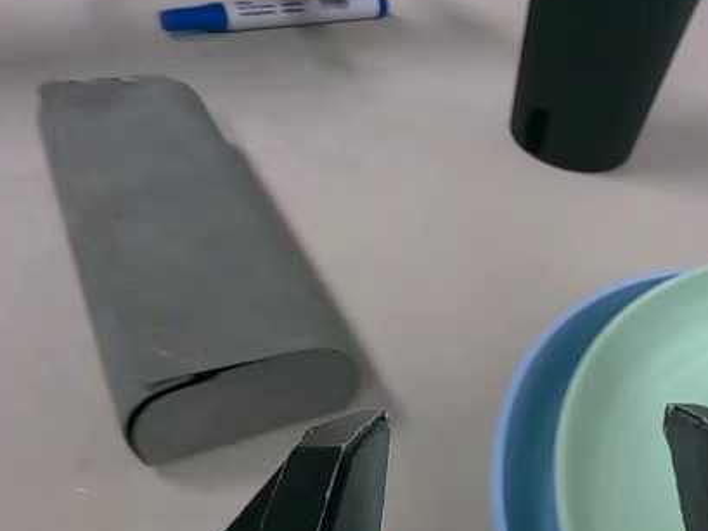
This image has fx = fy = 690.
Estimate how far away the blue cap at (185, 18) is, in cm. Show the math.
Physical size: about 3.2 cm
Opposite edges: (160, 18), (227, 18)
Apparent size = 227 - 160 = 67 px
Depth = focal length * physical size / apparent size = 690 * 3.2 / 67 = 33.0 cm
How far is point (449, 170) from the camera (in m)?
0.29
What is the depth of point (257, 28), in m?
0.36
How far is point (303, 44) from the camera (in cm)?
35.1
